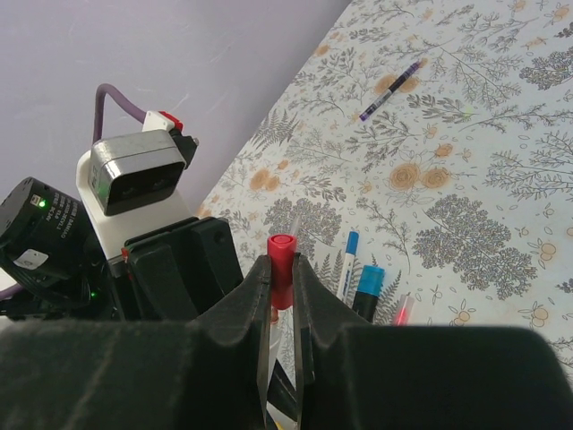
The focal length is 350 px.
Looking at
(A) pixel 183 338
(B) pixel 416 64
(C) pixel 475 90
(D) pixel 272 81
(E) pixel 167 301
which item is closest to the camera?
(A) pixel 183 338

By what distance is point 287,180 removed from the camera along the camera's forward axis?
59.1 centimetres

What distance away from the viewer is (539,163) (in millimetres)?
352

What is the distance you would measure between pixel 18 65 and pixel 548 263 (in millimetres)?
725

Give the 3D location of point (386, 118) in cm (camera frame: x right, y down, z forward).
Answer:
(14.5, -14.6, 51.2)

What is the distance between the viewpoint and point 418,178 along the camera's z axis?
43.3cm

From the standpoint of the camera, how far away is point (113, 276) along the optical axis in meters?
0.20

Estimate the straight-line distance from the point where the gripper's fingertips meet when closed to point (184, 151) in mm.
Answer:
98

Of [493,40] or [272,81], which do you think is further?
[272,81]

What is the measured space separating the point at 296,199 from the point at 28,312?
1.215ft

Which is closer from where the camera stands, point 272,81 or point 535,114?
point 535,114

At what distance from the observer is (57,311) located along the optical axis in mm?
282

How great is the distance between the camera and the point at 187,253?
213 millimetres

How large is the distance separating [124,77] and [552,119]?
62.3cm

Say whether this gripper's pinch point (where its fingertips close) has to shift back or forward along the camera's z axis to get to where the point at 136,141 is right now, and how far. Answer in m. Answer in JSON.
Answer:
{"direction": "forward", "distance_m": 0.031}

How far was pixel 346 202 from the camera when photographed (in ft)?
1.60

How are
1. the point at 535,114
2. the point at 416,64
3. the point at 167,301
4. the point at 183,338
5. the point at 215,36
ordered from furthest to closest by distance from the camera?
the point at 215,36
the point at 416,64
the point at 535,114
the point at 167,301
the point at 183,338

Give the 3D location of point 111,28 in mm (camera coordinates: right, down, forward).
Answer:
(-284, -309, 564)

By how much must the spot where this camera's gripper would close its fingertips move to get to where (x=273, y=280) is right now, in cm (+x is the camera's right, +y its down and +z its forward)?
(-0.4, 0.7, 0.1)

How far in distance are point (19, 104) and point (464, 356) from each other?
0.70m

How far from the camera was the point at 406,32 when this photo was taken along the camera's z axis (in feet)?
1.87

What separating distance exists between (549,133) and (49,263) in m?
0.46

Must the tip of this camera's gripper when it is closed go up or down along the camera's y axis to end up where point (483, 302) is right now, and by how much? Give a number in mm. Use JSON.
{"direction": "down", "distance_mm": 59}

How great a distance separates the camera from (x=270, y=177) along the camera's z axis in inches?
24.56

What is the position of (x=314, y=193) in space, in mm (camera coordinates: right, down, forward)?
(42, -39, 537)

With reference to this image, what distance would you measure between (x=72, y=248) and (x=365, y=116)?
43.7cm

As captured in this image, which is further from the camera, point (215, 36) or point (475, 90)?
point (215, 36)
